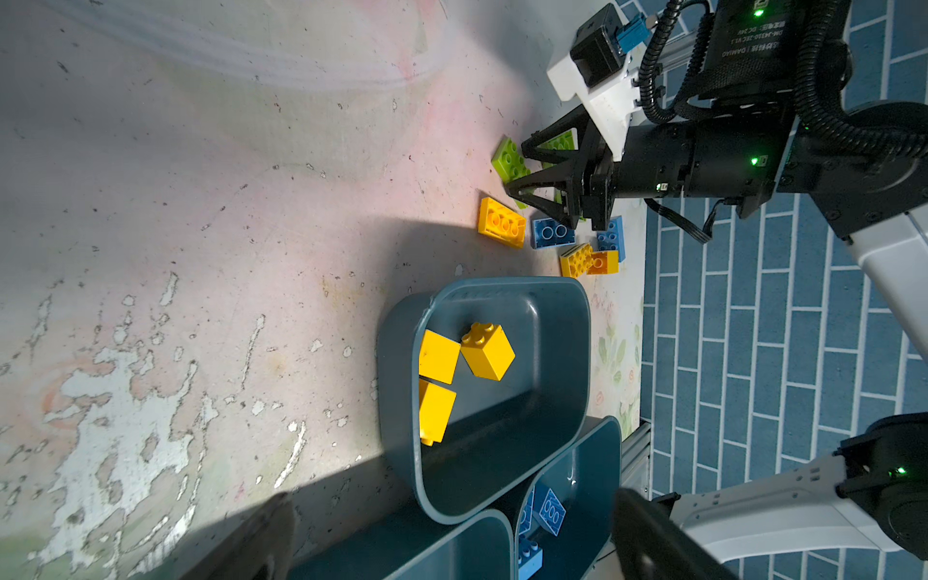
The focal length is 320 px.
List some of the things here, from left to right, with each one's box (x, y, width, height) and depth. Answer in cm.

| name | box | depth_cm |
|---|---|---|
| blue-gray plastic bin | [288, 503, 227, 77] | 22.5 |
| blue-gray plastic bin | [377, 277, 213, 247] | 34.2 |
| yellow toy block | [418, 330, 43, 54] | 25.3 |
| yellow toy block | [419, 379, 37, 67] | 25.5 |
| yellow toy block | [461, 323, 54, 58] | 29.3 |
| green toy block | [539, 130, 37, 39] | 36.5 |
| yellow toy block | [560, 243, 33, 35] | 42.4 |
| yellow toy block | [587, 250, 33, 25] | 47.9 |
| blue toy block | [616, 13, 34, 41] | 22.5 |

